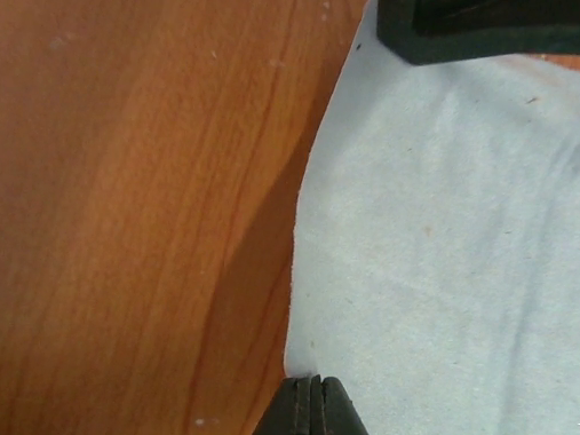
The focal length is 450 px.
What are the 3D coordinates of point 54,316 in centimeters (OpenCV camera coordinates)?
(-6.6, 2.8, 12.6)

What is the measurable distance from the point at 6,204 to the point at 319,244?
3.60 inches

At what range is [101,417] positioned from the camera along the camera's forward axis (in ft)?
0.40

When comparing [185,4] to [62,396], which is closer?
[62,396]

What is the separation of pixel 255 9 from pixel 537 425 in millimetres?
149

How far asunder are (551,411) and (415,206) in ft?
0.23

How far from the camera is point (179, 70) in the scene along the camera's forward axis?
13.9 cm

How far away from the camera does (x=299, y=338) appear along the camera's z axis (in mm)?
125

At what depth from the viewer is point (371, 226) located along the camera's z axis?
0.13 metres

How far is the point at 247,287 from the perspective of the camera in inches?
5.02

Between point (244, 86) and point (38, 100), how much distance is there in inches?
2.42

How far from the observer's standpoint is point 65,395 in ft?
0.40

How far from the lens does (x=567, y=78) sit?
0.14 metres

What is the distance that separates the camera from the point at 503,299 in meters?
0.13

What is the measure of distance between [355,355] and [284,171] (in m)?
0.06

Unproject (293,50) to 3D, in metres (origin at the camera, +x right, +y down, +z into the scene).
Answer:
(0.001, -0.051, 0.140)

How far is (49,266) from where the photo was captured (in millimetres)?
128

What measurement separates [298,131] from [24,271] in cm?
8.9

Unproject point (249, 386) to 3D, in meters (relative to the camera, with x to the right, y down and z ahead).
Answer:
(-0.011, 0.047, 0.123)
